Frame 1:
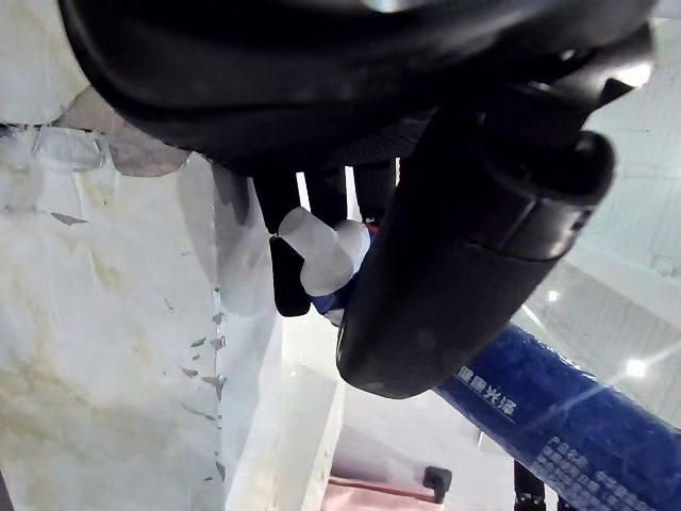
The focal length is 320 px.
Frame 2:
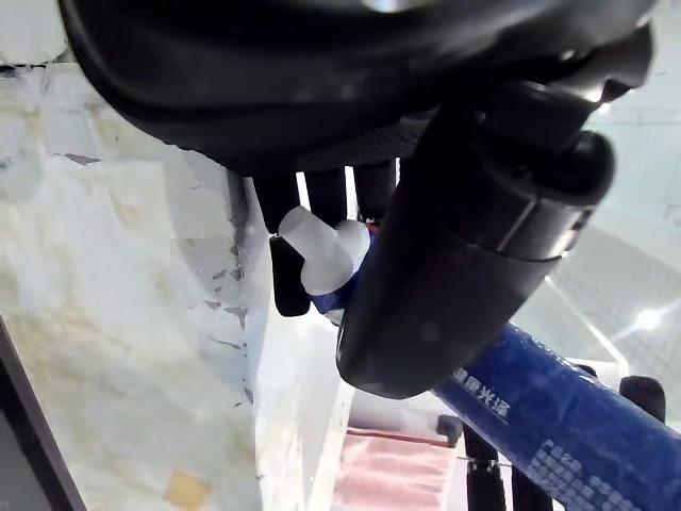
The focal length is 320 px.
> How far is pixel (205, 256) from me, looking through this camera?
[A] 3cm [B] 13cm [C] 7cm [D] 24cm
B
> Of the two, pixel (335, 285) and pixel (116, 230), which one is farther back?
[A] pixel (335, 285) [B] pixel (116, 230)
B
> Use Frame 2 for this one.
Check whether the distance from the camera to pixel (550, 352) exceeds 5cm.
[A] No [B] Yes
B
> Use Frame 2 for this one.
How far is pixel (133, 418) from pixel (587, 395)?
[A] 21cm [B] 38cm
A
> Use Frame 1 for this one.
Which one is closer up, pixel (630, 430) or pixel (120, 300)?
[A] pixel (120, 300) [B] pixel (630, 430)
B
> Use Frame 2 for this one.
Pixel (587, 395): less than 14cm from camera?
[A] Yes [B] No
A
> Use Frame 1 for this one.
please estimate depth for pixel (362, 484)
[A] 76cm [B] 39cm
A
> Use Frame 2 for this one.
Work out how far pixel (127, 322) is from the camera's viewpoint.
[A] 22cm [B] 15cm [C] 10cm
B
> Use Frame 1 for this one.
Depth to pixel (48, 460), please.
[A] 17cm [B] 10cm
A
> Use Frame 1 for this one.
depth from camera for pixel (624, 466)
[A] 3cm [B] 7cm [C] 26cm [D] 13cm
B
